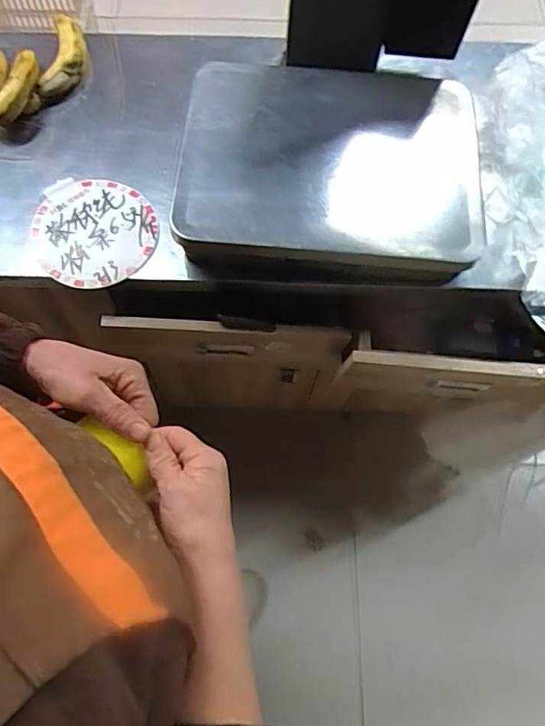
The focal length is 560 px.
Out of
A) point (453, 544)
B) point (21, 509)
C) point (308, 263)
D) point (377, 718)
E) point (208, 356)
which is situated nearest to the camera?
point (21, 509)

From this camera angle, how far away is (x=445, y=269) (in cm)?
68.5

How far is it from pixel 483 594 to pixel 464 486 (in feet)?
0.848

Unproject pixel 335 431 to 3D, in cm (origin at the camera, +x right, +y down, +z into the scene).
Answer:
(16.8, 18.4, 153.7)

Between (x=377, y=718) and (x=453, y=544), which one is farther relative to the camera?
(x=453, y=544)

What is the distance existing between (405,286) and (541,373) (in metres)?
0.236

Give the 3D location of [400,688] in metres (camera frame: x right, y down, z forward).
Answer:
(0.296, 0.756, 1.372)

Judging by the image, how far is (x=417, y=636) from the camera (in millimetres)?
1413

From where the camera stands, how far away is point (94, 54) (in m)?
0.893

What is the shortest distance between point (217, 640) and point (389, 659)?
3.839ft

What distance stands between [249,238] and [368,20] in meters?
0.368

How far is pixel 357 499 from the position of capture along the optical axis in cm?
150.6

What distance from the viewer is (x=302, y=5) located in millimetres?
737

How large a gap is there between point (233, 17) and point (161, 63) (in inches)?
68.57

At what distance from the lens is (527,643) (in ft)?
4.603

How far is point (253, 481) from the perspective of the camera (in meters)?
1.472

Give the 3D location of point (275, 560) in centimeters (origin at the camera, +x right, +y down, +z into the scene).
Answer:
(0.6, 49.1, 143.6)

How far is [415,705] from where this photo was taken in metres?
1.358

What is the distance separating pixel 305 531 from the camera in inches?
57.54

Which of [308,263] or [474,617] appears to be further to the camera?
[474,617]

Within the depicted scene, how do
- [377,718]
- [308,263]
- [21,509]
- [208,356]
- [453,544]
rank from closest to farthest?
[21,509] < [308,263] < [208,356] < [377,718] < [453,544]

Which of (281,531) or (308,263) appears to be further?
(281,531)

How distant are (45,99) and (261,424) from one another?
948 millimetres
